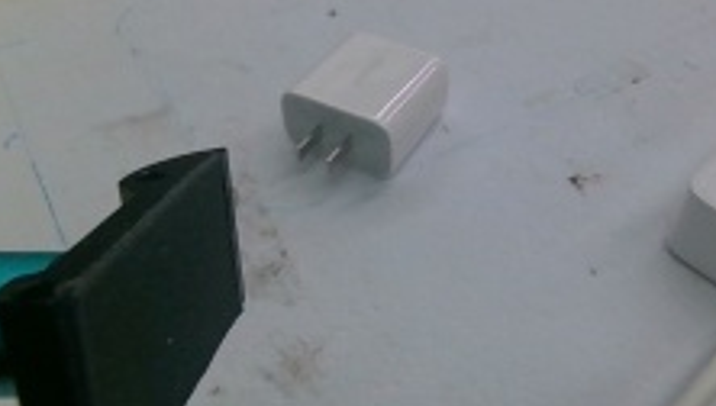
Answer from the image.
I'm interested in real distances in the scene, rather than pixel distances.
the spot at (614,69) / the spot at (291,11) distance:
15.9 centimetres
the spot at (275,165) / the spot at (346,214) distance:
3.8 centimetres
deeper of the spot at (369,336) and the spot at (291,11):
the spot at (291,11)
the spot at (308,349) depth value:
21.9 centimetres
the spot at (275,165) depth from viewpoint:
27.5 centimetres
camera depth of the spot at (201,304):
9.0 centimetres
